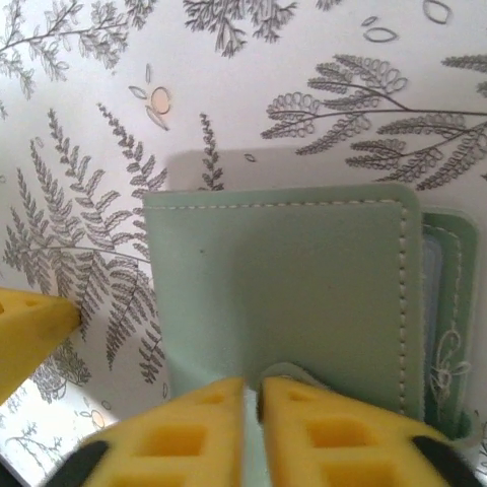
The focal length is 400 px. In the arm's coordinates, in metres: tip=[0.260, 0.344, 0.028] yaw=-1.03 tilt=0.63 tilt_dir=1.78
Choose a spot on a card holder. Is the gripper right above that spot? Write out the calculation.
Card holder: at (282, 284)
Going straight down, the gripper lands at: (259, 394)
Offset right in the picture: about 0.005 m
Offset up in the picture: about 0.028 m
Picture right, in the arm's axes = (cos(yaw), sin(yaw)) = (cos(-1.03), sin(-1.03)) = (0.515, -0.857)
Picture up, in the arm's axes = (-sin(yaw), cos(yaw)) = (0.857, 0.515)
Move = offset right * picture right + offset up * picture up = 0.005 * (0.515, -0.857) + 0.028 * (0.857, 0.515) = (0.027, 0.010) m
New position = tip + move = (0.260, 0.344) + (0.027, 0.010) = (0.287, 0.354) m
Distance to move = sqrt(0.027^2 + 0.010^2) = 0.029 m
Lined up (within 0.02 m)? 0.029 >= 0.02, so no
